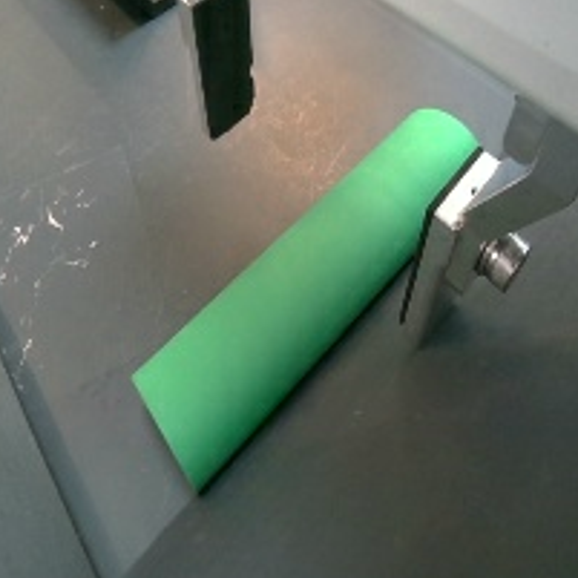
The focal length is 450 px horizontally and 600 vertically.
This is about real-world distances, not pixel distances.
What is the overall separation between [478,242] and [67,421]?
15.3cm

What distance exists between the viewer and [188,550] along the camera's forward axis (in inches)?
5.07

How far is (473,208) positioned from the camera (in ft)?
0.356

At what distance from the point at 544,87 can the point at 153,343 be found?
0.515 feet

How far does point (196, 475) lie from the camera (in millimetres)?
139

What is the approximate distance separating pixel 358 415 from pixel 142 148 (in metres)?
0.168

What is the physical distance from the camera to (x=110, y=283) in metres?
0.199

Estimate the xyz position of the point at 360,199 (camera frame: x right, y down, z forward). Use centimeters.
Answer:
(2.8, -2.6, 17.3)

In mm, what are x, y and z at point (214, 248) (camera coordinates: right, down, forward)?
(-34, -14, 204)

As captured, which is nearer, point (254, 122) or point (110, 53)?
point (254, 122)

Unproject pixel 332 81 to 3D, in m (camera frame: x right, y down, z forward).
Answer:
(0.024, -0.087, 0.250)

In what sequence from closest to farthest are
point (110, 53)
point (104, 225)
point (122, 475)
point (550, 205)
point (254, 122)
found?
point (550, 205) < point (122, 475) < point (104, 225) < point (254, 122) < point (110, 53)

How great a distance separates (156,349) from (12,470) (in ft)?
0.190

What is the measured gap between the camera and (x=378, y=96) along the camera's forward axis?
24.3 centimetres

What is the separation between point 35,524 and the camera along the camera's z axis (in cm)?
14.1

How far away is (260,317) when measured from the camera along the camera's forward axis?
152 mm

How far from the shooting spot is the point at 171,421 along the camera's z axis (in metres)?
0.138

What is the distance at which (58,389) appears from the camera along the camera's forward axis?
0.178 m

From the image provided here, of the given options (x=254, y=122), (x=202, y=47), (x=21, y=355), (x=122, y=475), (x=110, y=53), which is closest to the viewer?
(x=202, y=47)

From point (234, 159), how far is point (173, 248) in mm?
49

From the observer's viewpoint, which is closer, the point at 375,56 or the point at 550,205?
the point at 550,205

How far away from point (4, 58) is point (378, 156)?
0.783 feet

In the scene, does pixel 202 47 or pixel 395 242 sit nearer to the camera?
pixel 202 47
